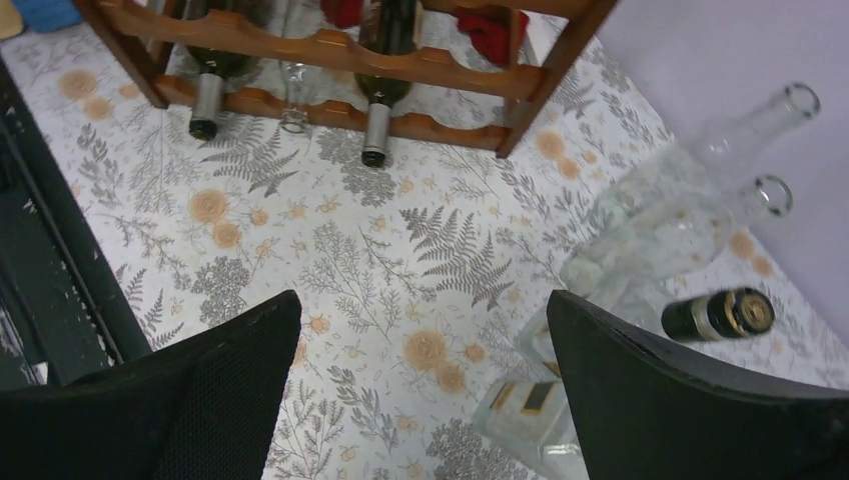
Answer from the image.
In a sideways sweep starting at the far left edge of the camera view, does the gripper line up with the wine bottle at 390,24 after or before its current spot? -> before
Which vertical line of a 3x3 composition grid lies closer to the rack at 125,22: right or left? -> left
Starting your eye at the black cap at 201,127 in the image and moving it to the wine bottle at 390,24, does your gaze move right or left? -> right
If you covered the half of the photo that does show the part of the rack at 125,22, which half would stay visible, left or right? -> right
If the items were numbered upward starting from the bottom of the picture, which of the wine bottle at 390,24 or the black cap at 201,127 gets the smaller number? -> the black cap
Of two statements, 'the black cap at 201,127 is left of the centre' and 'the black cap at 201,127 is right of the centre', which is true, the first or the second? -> the first
